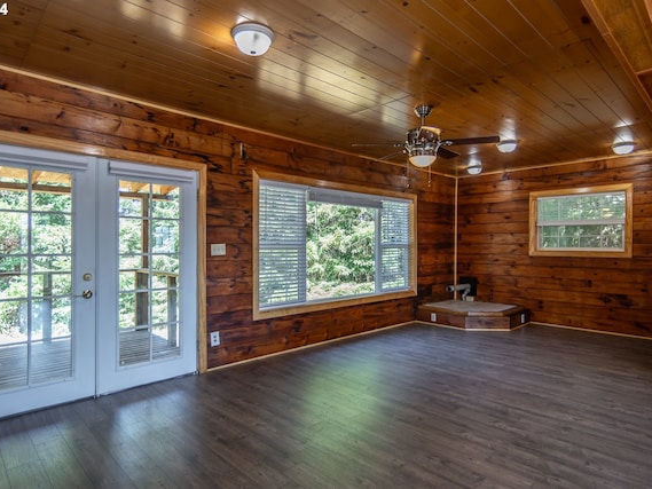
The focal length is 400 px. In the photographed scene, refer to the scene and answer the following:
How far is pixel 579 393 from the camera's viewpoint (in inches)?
136

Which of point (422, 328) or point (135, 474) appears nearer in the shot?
point (135, 474)

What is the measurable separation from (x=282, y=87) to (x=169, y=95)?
99cm

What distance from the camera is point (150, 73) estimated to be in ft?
9.80

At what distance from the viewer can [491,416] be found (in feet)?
9.84

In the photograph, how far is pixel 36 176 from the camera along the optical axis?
120 inches

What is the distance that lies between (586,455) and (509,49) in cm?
256

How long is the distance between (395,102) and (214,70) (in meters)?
1.55

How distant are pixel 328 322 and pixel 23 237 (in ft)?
11.0

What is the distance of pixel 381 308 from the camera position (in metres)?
5.94

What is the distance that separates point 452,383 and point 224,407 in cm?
203

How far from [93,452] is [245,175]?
2791 millimetres

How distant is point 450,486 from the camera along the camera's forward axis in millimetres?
2130

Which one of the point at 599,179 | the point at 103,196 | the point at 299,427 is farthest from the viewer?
the point at 599,179

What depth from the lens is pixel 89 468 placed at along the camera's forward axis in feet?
7.47

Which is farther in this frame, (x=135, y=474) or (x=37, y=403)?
(x=37, y=403)

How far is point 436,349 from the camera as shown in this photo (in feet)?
15.9

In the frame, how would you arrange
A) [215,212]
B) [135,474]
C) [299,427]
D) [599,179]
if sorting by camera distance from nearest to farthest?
[135,474]
[299,427]
[215,212]
[599,179]

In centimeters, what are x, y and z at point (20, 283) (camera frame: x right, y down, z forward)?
(-227, 29, 298)

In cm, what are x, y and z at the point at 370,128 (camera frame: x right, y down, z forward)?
(48, -125, 437)

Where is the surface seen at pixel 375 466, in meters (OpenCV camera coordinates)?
(0.28, 1.27, 2.31)

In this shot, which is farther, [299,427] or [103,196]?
[103,196]

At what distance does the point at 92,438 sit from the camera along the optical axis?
8.65 ft
